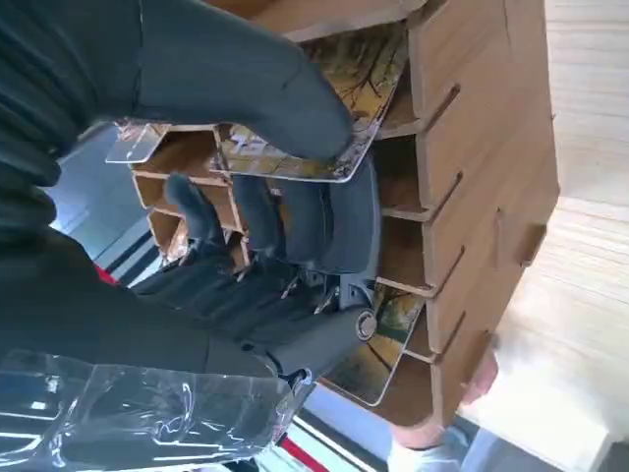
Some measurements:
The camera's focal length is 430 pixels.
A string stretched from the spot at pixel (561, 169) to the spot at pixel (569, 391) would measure 223 millimeters.
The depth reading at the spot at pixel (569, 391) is 317 millimeters.
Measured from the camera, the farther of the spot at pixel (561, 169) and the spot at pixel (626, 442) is the spot at pixel (626, 442).
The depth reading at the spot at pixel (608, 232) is 188 millimeters.
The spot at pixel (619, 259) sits 194 millimeters from the camera.
